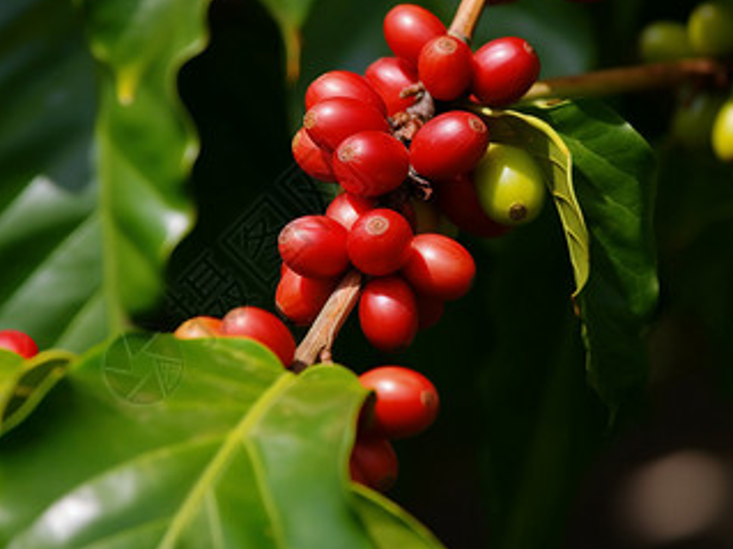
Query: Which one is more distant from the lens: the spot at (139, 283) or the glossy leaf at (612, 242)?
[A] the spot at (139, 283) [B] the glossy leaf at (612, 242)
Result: [A]
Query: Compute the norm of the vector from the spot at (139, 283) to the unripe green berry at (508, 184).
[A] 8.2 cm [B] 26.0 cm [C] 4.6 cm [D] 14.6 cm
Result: [D]
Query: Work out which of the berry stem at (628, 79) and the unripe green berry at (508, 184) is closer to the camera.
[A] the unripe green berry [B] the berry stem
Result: [A]
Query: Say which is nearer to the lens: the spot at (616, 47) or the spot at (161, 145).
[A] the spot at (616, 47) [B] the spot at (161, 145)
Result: [B]
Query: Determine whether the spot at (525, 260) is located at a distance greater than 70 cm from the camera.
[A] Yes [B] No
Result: [B]
